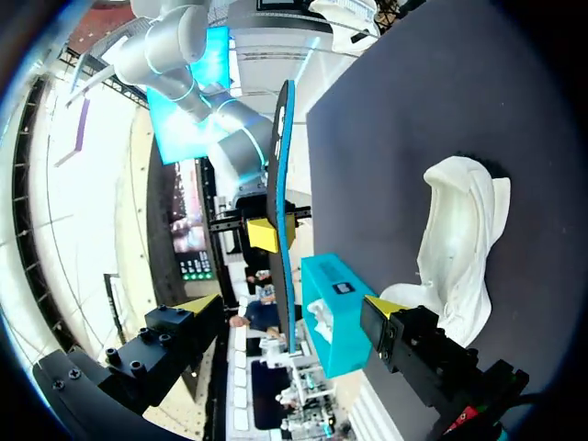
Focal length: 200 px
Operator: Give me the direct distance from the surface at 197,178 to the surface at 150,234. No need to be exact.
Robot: roughly 238 cm
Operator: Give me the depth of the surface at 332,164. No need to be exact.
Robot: Roughly 68 cm from the viewpoint.
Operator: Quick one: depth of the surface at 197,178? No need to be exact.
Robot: 554 cm.
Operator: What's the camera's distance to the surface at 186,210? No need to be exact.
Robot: 573 cm, roughly.
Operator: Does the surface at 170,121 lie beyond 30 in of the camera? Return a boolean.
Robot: true
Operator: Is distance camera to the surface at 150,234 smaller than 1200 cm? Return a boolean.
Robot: true
